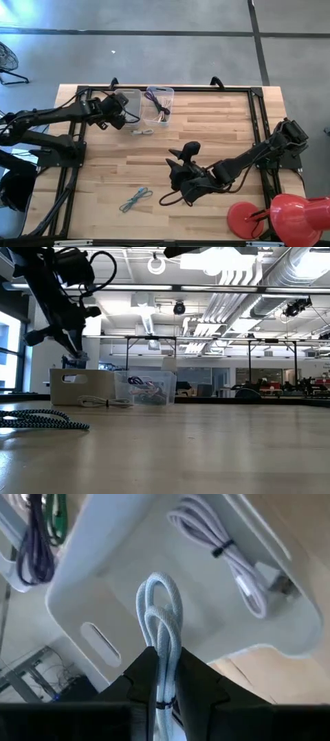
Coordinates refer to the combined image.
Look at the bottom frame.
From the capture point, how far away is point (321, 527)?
147 mm

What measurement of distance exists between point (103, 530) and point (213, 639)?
13.4 cm

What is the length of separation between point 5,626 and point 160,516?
3.743 meters

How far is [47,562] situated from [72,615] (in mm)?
57

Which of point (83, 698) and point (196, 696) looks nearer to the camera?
point (196, 696)

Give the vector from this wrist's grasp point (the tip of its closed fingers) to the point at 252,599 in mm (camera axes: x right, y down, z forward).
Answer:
(64, -34, 66)

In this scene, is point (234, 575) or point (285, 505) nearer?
point (285, 505)

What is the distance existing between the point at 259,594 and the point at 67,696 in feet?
8.534

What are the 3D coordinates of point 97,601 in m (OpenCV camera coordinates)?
(-0.076, -0.018, 0.246)

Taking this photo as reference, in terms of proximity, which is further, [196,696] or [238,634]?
[238,634]

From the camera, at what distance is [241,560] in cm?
17.1

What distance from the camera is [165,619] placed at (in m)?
0.093

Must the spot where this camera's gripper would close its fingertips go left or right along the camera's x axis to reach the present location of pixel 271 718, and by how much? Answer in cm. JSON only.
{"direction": "right", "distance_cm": 1.6}

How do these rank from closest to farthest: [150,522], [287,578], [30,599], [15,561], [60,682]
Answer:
1. [287,578]
2. [150,522]
3. [15,561]
4. [30,599]
5. [60,682]

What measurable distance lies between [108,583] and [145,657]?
181 mm

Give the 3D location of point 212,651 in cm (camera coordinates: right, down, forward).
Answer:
(3.8, 2.9, 18.6)

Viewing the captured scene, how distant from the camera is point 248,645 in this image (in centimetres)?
15.8

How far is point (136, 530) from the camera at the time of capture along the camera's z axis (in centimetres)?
20.9

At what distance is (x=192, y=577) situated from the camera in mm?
211

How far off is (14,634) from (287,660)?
372.0 centimetres

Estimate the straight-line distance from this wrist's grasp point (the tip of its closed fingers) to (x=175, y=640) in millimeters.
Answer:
21

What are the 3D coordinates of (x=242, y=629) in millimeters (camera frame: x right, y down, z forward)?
(63, 10, 186)

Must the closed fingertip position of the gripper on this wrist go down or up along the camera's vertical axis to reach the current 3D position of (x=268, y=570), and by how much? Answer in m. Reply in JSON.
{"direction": "up", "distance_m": 0.055}

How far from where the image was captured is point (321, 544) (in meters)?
0.152

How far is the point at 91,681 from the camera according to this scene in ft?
8.280

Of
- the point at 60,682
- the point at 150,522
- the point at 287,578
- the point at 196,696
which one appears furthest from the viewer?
the point at 60,682

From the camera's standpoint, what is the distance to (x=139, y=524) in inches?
8.00
